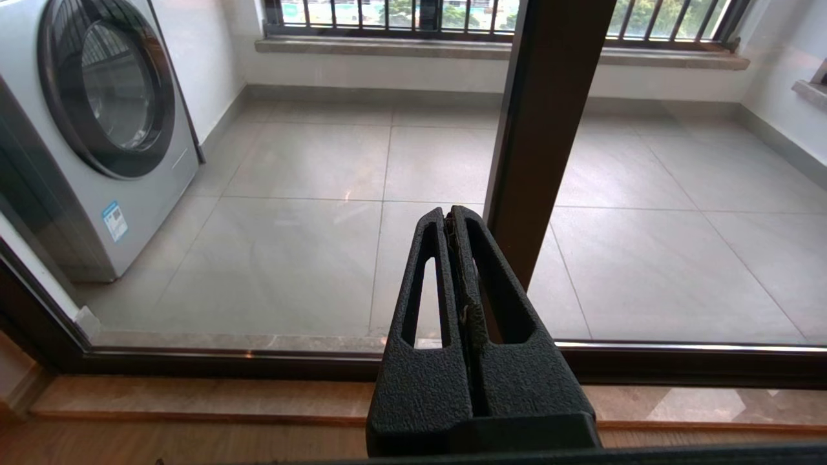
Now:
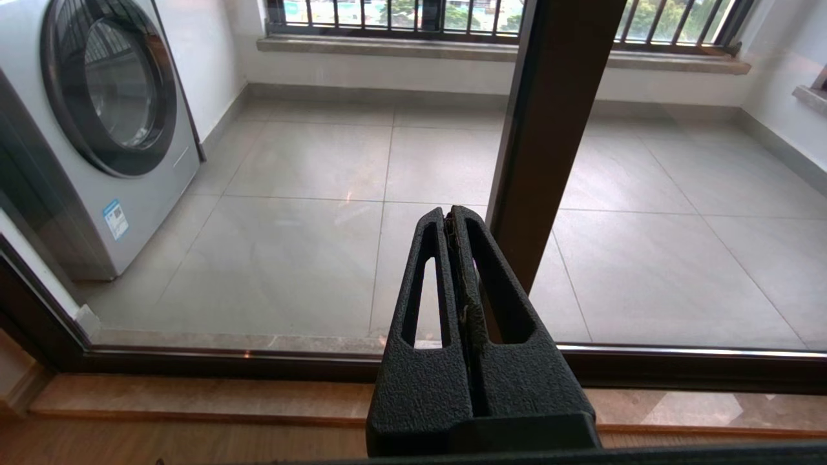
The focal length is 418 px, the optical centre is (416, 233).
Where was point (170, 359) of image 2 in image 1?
[171, 360]
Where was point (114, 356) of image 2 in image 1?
[114, 358]
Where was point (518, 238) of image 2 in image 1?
[515, 236]
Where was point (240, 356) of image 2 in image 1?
[240, 356]
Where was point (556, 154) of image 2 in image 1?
[553, 151]
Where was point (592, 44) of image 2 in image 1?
[583, 41]
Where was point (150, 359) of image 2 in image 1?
[151, 360]
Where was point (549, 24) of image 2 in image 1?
[544, 21]
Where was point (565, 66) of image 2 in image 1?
[561, 63]
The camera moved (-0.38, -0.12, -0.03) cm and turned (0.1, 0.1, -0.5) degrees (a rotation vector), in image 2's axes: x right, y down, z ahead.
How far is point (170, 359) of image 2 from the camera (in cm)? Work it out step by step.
Same point in image 1: (171, 360)
Lens distortion: small
With the camera's turn undone = (171, 360) rotated by (-0.1, -0.1, 0.5) degrees = (169, 359)
Parallax in x = 169 − 170 = -1 px, too small to triangulate
Depth ≈ 107.4 cm
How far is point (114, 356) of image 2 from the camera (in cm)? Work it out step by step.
Same point in image 1: (114, 358)
Lens distortion: small
With the camera's turn undone = (114, 358) rotated by (-0.1, -0.1, 0.5) degrees = (112, 356)
Parallax in x = 112 − 114 = -2 px, too small to triangulate
Depth ≈ 106.5 cm
